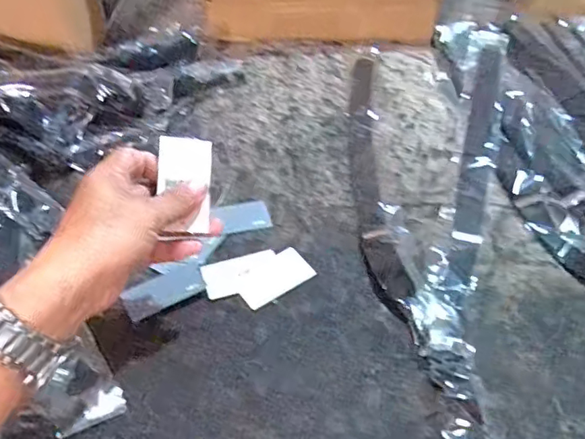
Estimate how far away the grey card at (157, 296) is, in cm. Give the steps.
Edges: (124, 308), (200, 273)
Real size: about 7.5 cm
Apparent size = sqrt((200 - 124)^2 + (308 - 273)^2) = 84 px
Focal length: about 530 px
Distance from the camera = focal length * real size / apparent size = 530 * 7.5 / 84 = 47.3 cm
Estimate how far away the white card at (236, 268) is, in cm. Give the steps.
Edges: (201, 274), (275, 255)
Real size: about 7.1 cm
Apparent size = sqrt((275 - 201)^2 + (274 - 255)^2) = 76 px
Distance from the camera = focal length * real size / apparent size = 530 * 7.1 / 76 = 49.5 cm
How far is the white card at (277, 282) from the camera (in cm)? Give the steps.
Edges: (241, 297), (304, 259)
Real size: about 6.8 cm
Apparent size = sqrt((304 - 241)^2 + (297 - 259)^2) = 74 px
Distance from the camera = focal length * real size / apparent size = 530 * 6.8 / 74 = 48.7 cm
